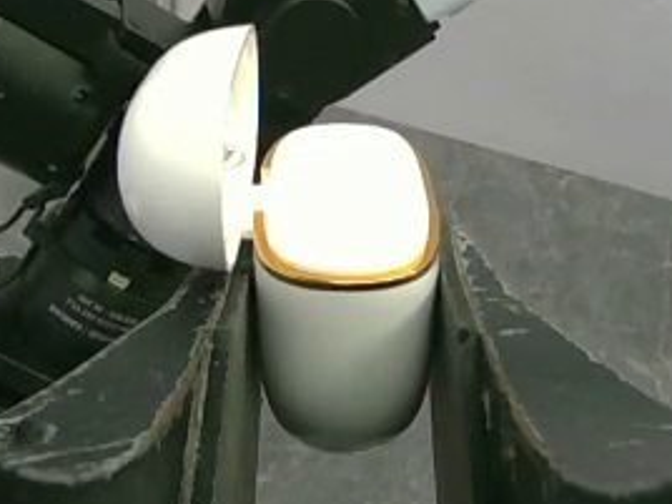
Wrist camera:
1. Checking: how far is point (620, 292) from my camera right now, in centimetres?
The depth is 69.5 centimetres.
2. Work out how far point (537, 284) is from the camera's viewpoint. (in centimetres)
Depth: 70.0 centimetres.
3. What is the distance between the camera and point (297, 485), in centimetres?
Looks like 52.4 centimetres.
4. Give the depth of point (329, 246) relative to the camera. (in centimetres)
Looks like 12.3 centimetres.
